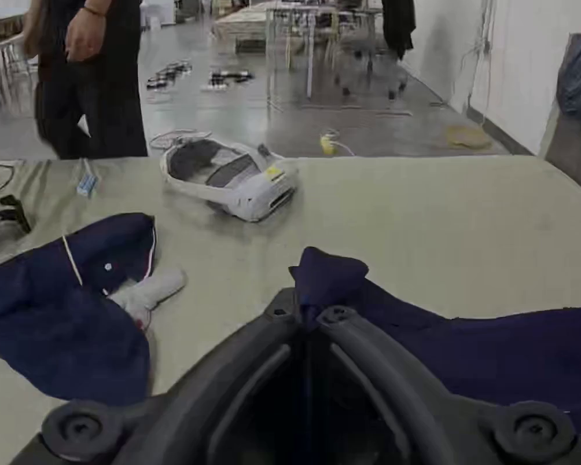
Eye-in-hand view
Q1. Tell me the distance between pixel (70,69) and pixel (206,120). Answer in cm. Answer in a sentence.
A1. I get 160 centimetres.

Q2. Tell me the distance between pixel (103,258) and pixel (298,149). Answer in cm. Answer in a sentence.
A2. I get 159 centimetres.

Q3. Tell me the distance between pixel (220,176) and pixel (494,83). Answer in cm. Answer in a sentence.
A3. I get 215 centimetres.

